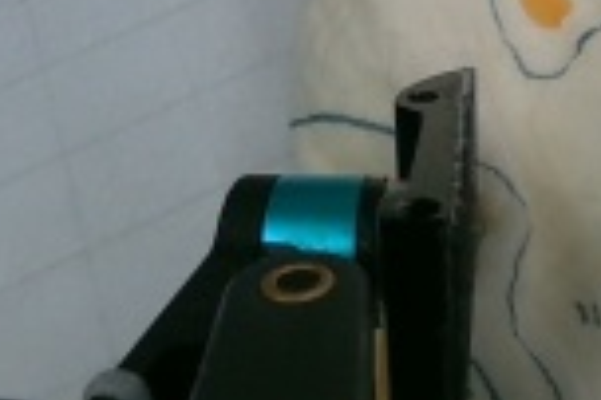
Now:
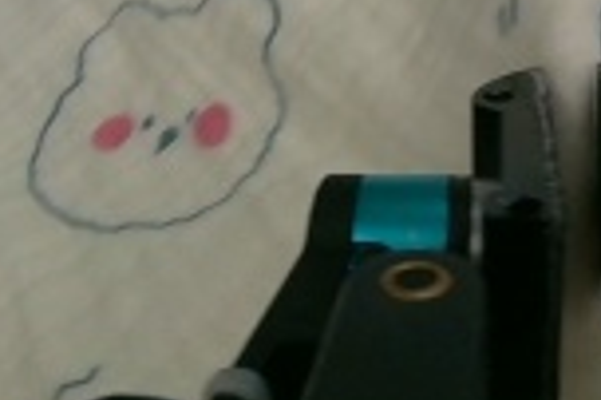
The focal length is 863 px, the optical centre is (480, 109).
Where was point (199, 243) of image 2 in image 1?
out of view
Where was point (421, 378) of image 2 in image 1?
on the gripper
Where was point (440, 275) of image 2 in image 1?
on the gripper
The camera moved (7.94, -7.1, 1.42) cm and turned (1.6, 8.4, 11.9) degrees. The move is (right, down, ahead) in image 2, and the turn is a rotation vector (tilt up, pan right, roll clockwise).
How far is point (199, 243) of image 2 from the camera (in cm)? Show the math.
In image 1: out of view, so can't triangulate
Depth ≈ 15.3 cm
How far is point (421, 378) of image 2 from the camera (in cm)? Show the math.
In image 1: it moves with the camera, so can't triangulate
Depth ≈ 5.8 cm
